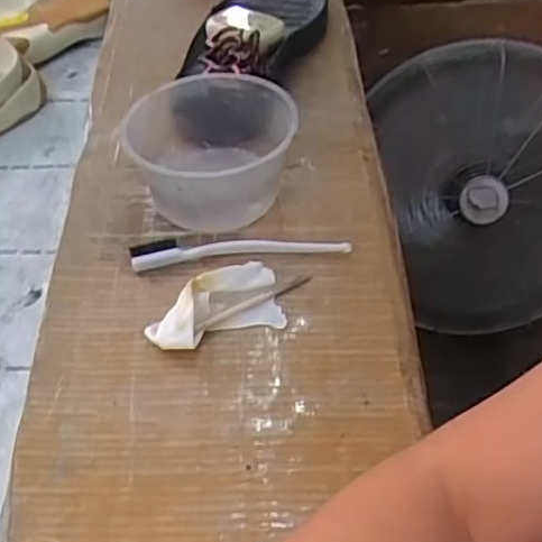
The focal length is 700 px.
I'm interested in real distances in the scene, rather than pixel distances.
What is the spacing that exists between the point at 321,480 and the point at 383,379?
8.8 cm

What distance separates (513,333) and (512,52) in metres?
0.486

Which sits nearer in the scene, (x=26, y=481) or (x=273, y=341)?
(x=26, y=481)

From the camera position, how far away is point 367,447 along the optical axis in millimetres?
441

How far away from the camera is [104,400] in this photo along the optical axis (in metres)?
0.464

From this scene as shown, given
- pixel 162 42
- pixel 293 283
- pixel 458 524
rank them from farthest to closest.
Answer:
pixel 162 42
pixel 293 283
pixel 458 524

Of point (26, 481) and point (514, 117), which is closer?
point (26, 481)

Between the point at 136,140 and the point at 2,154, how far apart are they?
0.203 metres

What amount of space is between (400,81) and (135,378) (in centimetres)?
87.4

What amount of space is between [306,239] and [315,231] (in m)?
0.014

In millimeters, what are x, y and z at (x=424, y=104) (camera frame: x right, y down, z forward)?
(264, -285, 1244)

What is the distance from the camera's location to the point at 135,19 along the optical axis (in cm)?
85.1

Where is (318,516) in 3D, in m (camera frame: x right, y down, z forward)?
(0.024, 0.126, 0.356)

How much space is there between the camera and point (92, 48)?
2.897 ft

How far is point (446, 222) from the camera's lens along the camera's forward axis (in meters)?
1.239

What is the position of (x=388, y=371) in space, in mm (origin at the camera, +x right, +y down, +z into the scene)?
(80, 69, 481)

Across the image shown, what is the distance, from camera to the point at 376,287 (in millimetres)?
535

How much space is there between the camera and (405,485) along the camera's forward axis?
1.169 ft

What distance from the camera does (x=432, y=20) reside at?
1.288 metres

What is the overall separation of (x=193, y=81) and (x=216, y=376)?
0.262 m

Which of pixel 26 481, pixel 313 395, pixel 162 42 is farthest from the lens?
pixel 162 42

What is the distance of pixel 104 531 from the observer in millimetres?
400

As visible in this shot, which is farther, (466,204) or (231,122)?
(466,204)
